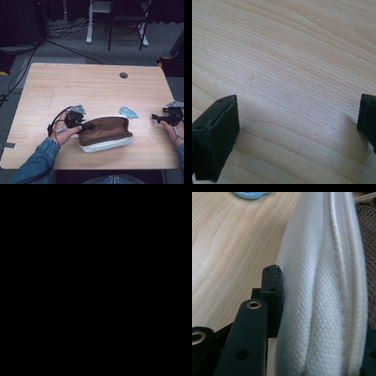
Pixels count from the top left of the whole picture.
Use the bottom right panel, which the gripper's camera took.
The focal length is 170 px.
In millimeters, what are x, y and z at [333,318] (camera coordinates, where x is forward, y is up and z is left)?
(66, -13, -19)

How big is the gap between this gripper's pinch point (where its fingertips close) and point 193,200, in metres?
0.167

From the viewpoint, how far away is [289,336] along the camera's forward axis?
0.230ft

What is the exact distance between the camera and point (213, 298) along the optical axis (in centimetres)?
14.3

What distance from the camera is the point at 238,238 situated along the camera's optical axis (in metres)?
0.187

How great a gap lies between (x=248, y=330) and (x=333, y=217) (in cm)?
6.7

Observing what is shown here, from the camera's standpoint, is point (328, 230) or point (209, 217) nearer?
point (328, 230)

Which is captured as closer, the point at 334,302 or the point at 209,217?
the point at 334,302

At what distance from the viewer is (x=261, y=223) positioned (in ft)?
0.699

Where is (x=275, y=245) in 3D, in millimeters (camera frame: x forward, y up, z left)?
(203, 47, 10)

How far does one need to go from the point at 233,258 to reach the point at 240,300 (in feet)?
0.159

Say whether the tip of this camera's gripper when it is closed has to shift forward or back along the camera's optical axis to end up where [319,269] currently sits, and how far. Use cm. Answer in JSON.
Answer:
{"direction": "back", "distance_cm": 3.2}

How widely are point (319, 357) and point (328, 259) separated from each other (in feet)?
0.136

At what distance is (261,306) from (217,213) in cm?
16.8

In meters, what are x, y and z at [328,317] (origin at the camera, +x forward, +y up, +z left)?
(0.066, -0.013, -0.017)

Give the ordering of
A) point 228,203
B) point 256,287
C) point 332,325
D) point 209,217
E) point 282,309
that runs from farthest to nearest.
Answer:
point 228,203, point 209,217, point 256,287, point 282,309, point 332,325

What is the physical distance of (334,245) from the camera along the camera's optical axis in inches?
3.07

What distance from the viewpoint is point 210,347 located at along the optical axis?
5.8 cm

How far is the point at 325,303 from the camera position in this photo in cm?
6.9

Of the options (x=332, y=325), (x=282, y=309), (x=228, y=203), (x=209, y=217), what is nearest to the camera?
(x=332, y=325)

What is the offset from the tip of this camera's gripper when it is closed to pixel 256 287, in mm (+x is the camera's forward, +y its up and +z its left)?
(56, -8, 25)

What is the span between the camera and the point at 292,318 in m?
0.072

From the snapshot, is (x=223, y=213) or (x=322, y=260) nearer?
(x=322, y=260)

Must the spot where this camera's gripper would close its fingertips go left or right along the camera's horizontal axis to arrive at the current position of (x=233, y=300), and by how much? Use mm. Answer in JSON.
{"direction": "left", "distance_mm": 45}

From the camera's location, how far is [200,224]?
0.178m
